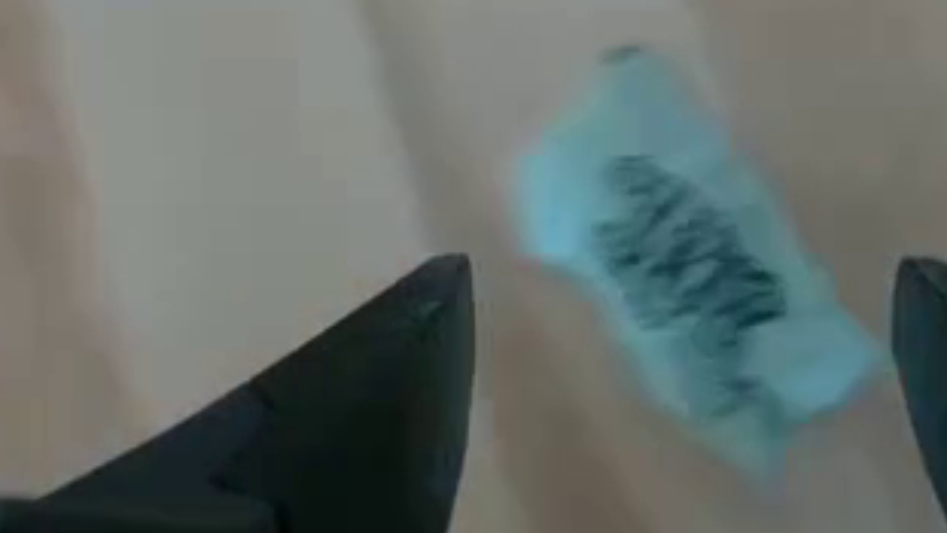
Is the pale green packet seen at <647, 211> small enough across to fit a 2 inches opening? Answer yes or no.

yes

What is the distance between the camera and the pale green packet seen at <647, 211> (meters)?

0.132

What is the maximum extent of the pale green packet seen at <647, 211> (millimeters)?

51

